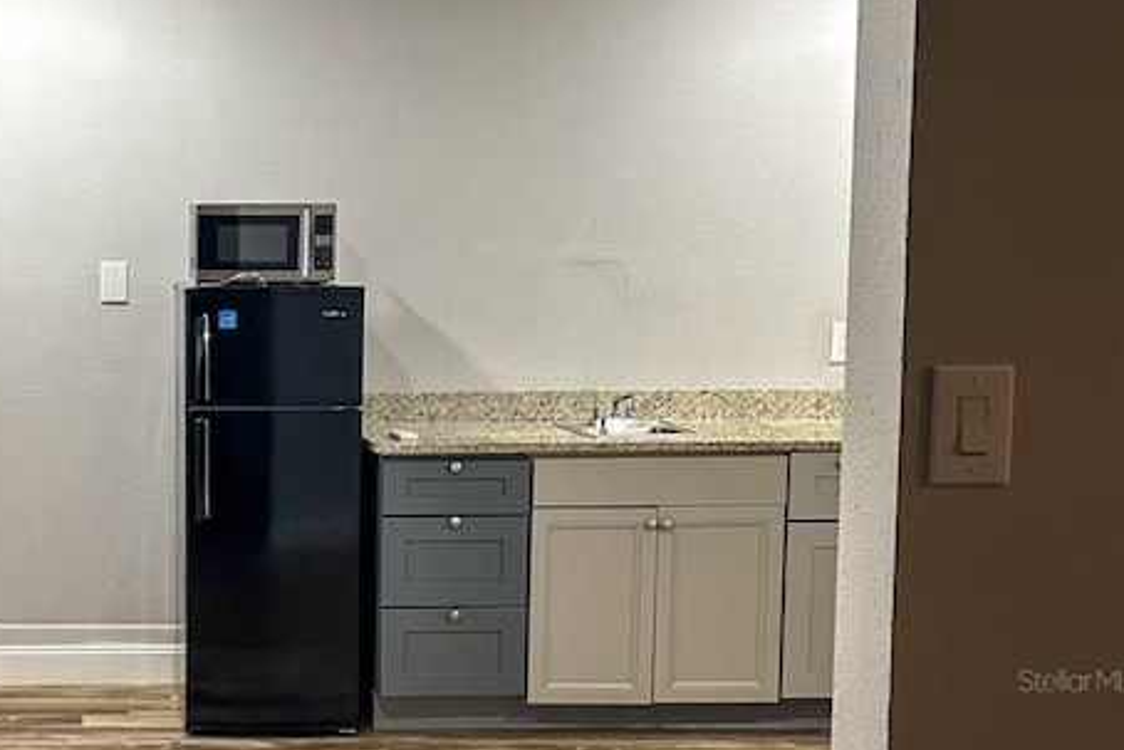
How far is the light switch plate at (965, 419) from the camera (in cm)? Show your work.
Endpoints: (970, 365), (970, 487)
True size ≈ 11.8 cm
Size in the image = 487 - 365 = 122 px
Focal length ≈ 2350 px
Depth = focal length × true size / size in the image = 2350 × 11.8 / 122 = 227.3 cm
